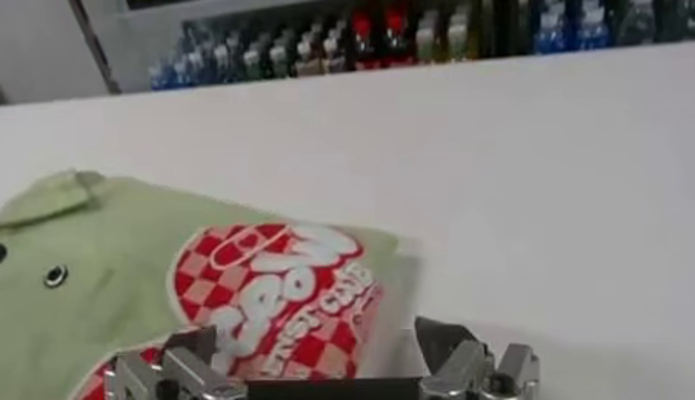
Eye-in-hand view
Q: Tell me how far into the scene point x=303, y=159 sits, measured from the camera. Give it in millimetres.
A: 370 mm or so.
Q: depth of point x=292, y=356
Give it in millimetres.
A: About 225 mm.
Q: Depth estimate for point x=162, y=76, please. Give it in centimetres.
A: Its depth is about 136.0 cm.
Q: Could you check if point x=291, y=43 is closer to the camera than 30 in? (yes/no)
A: No.
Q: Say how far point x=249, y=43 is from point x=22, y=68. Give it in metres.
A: Best guess: 1.502 m.
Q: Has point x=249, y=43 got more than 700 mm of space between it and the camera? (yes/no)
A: Yes.
